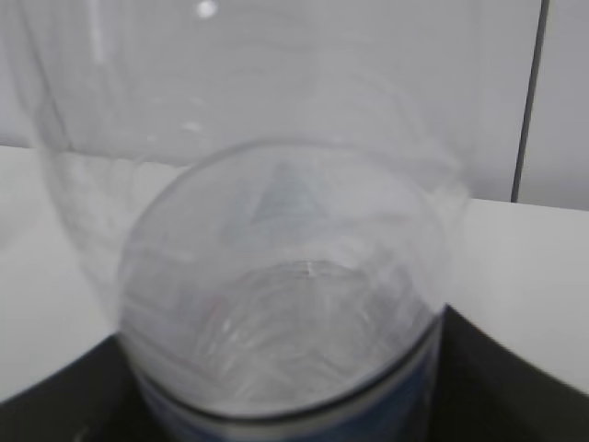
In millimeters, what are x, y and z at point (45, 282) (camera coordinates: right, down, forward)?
(-154, 48, 279)

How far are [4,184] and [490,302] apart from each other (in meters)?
0.40

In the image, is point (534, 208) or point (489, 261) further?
point (534, 208)

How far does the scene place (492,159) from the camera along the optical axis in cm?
29.2

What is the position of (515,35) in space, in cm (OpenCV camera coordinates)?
(11.8, -9.1, 24.5)

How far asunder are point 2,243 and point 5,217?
40mm

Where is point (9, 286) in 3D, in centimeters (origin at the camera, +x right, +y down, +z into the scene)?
(-17.6, 5.1, 27.9)

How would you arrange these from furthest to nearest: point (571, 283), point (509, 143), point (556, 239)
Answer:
point (509, 143) > point (556, 239) > point (571, 283)

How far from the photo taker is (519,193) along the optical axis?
29.8 centimetres

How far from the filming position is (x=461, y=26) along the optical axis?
25.4 centimetres

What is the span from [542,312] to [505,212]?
0.08 meters

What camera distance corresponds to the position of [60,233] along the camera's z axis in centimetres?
32.5

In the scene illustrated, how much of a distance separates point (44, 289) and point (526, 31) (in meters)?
0.31

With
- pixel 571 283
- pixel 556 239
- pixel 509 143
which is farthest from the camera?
pixel 509 143

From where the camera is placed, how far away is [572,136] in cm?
26.7

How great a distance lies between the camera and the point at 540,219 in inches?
10.38

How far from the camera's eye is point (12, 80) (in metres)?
0.42

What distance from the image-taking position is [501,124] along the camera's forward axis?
27.7 cm

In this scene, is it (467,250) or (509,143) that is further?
(509,143)

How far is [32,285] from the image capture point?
277mm

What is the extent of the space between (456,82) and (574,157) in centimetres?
8.3

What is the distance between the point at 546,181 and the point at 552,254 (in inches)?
2.69

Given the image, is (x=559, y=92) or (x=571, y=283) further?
(x=559, y=92)
